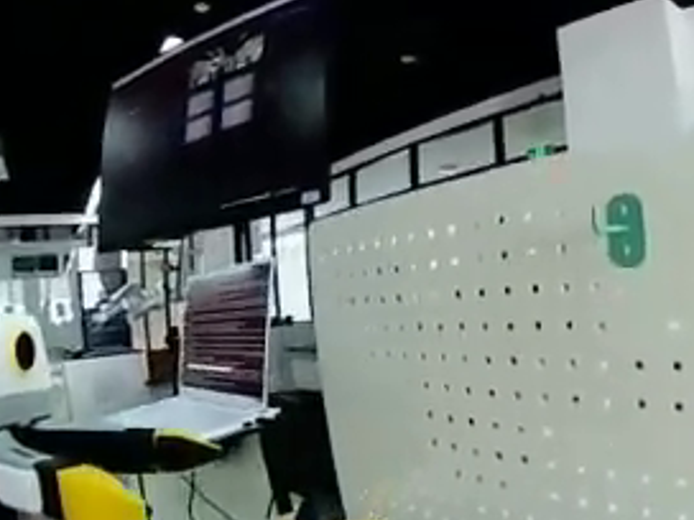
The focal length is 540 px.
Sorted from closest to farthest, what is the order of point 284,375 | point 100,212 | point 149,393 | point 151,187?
point 151,187
point 100,212
point 284,375
point 149,393

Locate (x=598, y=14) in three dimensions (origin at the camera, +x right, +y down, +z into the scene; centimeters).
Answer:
(135.4, -148.5, 269.1)

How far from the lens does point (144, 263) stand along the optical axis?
5377 millimetres

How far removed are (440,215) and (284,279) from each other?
6.244 m

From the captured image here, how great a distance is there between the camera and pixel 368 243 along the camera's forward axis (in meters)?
0.522

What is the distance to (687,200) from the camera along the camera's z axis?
0.259 meters

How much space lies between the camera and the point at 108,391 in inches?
150.53

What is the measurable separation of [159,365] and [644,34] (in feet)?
14.940

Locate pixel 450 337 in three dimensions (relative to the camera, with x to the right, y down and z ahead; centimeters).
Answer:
(8.3, 6.3, 42.9)

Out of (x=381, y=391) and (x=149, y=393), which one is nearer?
(x=381, y=391)

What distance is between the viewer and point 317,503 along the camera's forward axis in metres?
0.667

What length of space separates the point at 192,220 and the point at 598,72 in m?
2.607

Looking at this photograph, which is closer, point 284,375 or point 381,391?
point 381,391

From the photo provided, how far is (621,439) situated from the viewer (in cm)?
29.8

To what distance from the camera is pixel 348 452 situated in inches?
22.89

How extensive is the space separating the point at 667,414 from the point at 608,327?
0.067 metres

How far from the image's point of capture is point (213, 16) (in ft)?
9.415

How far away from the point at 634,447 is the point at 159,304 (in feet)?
15.938

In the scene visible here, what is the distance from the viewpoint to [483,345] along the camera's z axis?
39.8 centimetres

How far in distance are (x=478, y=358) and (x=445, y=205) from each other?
4.92 inches

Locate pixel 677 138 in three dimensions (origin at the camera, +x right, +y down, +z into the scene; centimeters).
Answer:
(18.5, -7.4, 26.3)

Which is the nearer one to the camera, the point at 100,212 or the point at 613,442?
the point at 613,442

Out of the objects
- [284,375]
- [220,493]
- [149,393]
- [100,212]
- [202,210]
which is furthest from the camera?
[149,393]
